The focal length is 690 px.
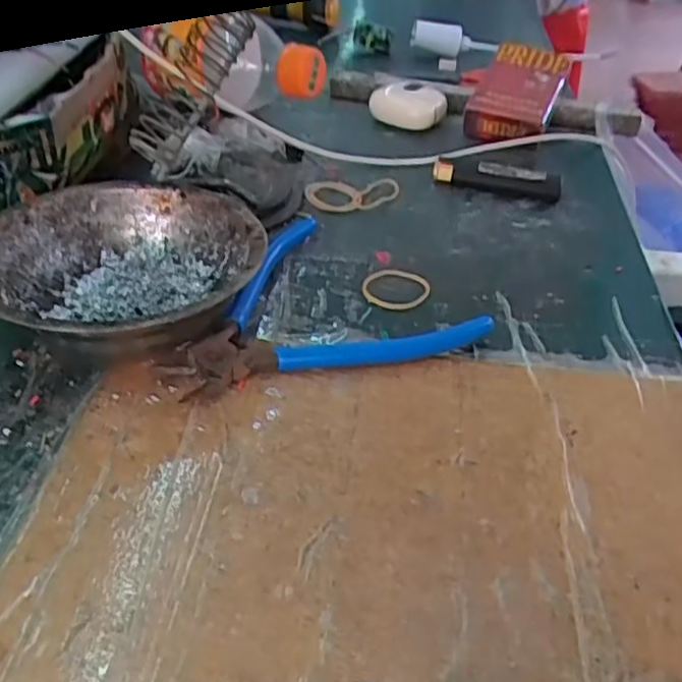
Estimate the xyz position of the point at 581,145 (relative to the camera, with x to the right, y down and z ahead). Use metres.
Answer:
(0.175, -0.142, 0.502)

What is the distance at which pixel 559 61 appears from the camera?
517 millimetres

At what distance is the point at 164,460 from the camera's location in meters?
0.261

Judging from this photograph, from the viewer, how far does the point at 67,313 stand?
0.322m

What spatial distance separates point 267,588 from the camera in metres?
0.224

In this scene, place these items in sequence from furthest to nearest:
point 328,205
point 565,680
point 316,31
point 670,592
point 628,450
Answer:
point 316,31
point 328,205
point 628,450
point 670,592
point 565,680

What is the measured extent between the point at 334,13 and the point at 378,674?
617 mm

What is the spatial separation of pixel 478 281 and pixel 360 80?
258 millimetres

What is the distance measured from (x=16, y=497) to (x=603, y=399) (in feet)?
0.784

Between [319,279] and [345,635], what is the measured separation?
19.4 centimetres

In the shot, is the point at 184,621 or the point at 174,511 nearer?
the point at 184,621

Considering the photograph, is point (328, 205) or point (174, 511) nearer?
point (174, 511)

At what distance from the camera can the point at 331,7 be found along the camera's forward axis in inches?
25.92

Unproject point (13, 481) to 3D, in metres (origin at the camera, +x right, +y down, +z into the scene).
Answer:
(-0.122, 0.052, 0.257)

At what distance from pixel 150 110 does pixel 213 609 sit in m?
0.376

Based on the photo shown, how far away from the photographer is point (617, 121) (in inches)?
20.31

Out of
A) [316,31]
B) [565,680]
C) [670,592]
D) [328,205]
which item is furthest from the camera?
[316,31]

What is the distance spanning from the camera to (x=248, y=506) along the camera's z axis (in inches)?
9.74

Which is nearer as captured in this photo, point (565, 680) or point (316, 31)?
point (565, 680)

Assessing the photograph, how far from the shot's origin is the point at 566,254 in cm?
39.4

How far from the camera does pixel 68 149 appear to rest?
1.231 feet

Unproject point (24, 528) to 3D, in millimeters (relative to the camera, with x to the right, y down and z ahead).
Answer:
(-108, 64, 236)

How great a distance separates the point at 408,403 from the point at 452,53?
44.8 cm
